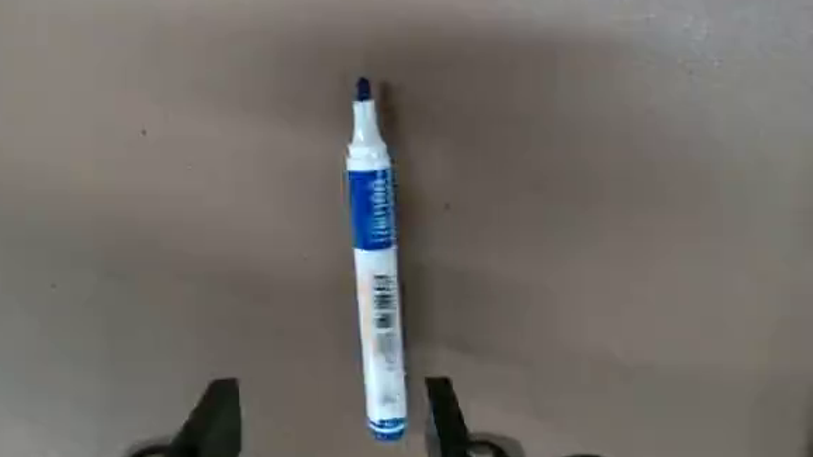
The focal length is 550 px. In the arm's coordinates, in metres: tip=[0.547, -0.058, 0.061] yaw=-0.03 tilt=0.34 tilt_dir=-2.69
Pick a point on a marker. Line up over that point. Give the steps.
Marker: pixel (373, 262)
Going straight down, the gripper lands at: (379, 325)
Gap right in the picture: about -0.002 m
Gap up in the picture: about 0.024 m
Picture right, in the arm's axes = (cos(yaw), sin(yaw)) = (cos(-0.03), sin(-0.03)) = (1.000, -0.030)
Picture up, in the arm's axes = (-sin(yaw), cos(yaw)) = (0.030, 1.000)
Move = gap right * picture right + gap up * picture up = -0.002 * (1.000, -0.030) + 0.024 * (0.030, 1.000) = (-0.001, 0.024) m
Goal = tip + move = (0.547, -0.058) + (-0.001, 0.024) = (0.546, -0.034) m
Distance to move = sqrt((-0.001)^2 + 0.024^2) = 0.024 m
Lined up already (within 0.02 m)? 0.024 >= 0.02, so no
